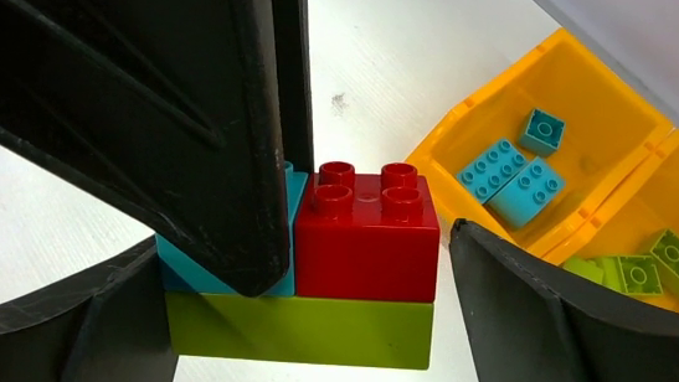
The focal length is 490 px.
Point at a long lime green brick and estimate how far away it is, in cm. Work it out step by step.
Position in the image: (224, 325)
Edges: (169, 323), (430, 336)
Apparent size = √((430 − 169)² + (336 − 323)²) = 261 px
True size ≈ 6.4 cm
Distance = focal length × true size ÷ apparent size = 490 × 6.4 ÷ 261 = 12.0 cm
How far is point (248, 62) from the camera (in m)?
0.082
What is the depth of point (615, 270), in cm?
38.0
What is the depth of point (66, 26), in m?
0.078
